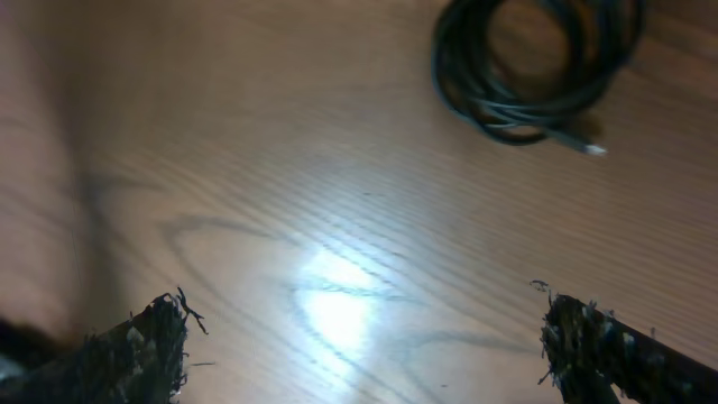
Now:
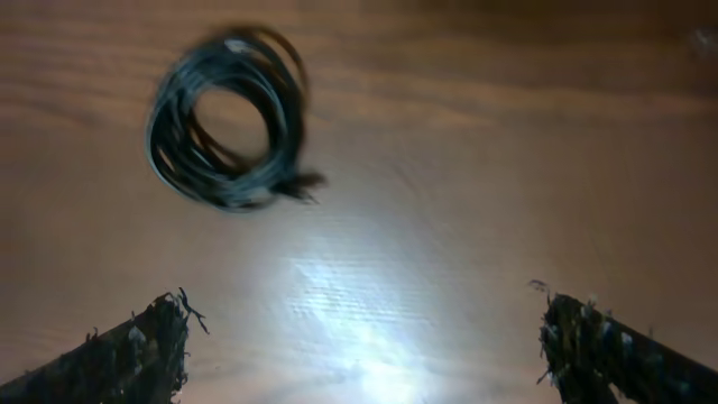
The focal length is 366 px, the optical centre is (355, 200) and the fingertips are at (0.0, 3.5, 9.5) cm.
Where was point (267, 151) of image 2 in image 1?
[556, 88]
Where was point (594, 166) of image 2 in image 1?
out of view
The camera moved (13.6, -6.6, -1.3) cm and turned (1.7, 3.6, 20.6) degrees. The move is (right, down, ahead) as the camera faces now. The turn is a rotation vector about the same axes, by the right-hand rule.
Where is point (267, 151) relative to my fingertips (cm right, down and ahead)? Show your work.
In image 1: (556, 88)
Lens distortion: small
Corrected for the turn = (556, 88) rotated by (-1.7, -3.6, -20.6) degrees = (478, 46)
Shift in x = 478 - 267 = 211 px
Pixels from centre = 478 - 355 = 123 px
Depth = (focal length * move right - pixels from centre * move ahead) / shift = (366 * 13.6 - 123 * (-1.3)) / 211 = (4977.6 - (-159.9)) / 211 = 5137.5 / 211 = 24.3 cm
Right of the camera = (x - centre x) * depth / focal length = (267 - 355) * 24.3 / 366 = -5.8 cm
Down from the camera = (y - centre y) * depth / focal length = (151 - 200) * 24.3 / 366 = -3.3 cm
Offset = (right, down, depth) - fingertips = (-5.8, -3.3, 24.3) - (0.0, 3.5, 9.5) = (-5.8, -6.8, 14.8) cm
If I closed now, would that point be between the fingertips? no
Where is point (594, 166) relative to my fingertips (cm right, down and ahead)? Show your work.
In image 1: out of view, so can't triangulate
Estimated depth ~ 22.1 cm
Right of the camera ~ 14.6 cm
Down from the camera ~ -2.0 cm
Offset = (right, down, depth) - fingertips = (14.6, -2.0, 22.1) - (0.0, 3.5, 9.5) = (14.6, -5.5, 12.6) cm
If I closed now, would that point be between the fingertips? no
